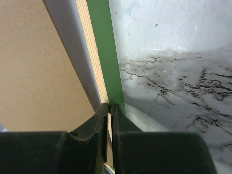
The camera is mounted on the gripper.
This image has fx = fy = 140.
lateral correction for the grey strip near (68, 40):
left
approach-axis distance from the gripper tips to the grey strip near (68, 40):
0.06 meters
